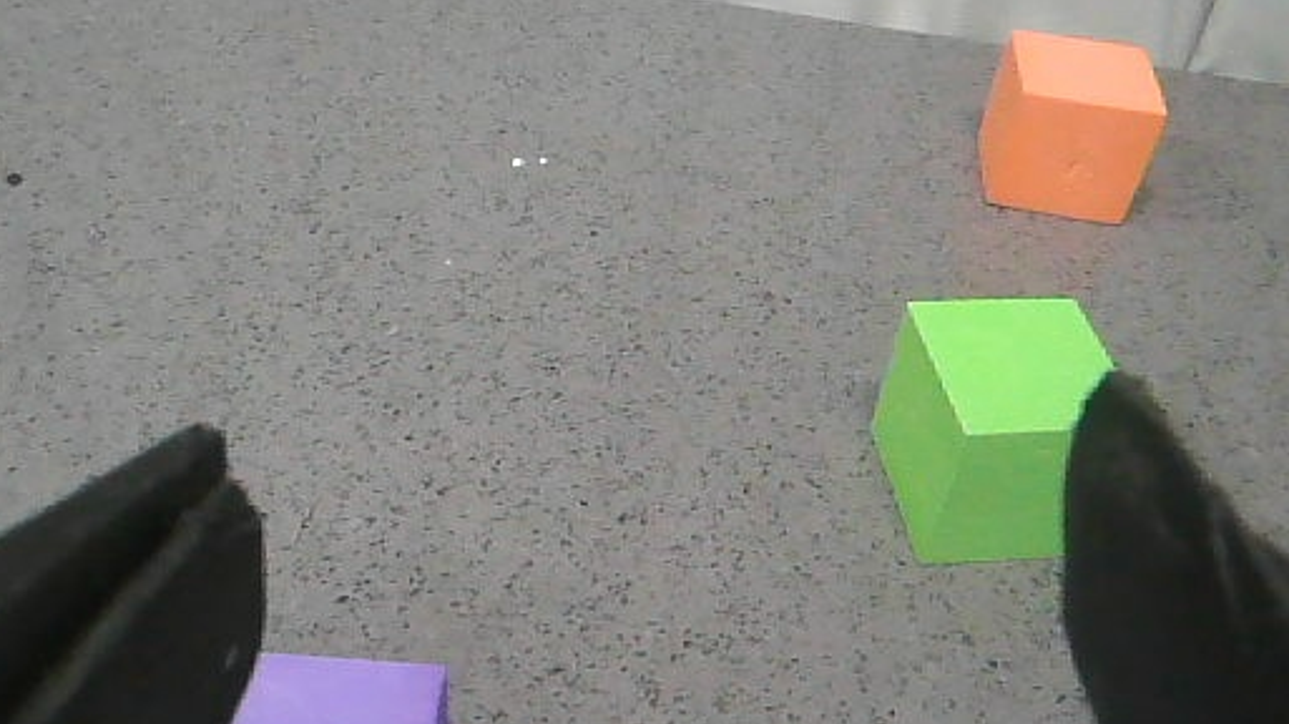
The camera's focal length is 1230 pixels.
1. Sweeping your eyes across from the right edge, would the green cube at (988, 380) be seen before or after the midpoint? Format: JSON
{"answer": "before"}
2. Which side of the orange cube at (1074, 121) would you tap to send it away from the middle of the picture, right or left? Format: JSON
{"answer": "left"}
